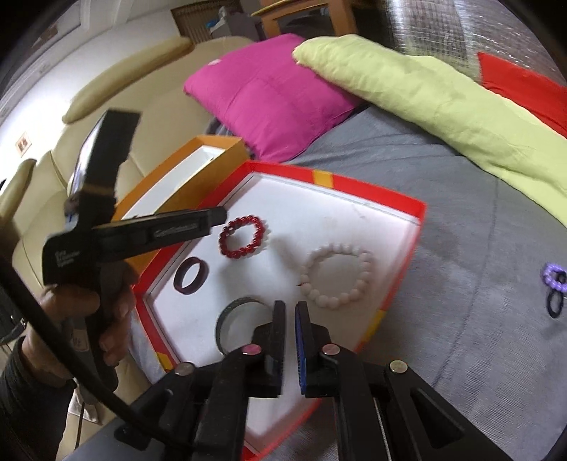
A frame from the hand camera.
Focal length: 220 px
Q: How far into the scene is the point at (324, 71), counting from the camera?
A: roughly 0.283 m
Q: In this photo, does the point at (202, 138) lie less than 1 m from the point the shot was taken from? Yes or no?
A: yes
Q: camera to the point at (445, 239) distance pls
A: roughly 0.181 m
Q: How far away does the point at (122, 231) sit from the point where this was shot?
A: roughly 0.089 m
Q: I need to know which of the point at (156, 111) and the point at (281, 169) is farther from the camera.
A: the point at (156, 111)
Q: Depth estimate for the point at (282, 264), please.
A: roughly 0.210 m
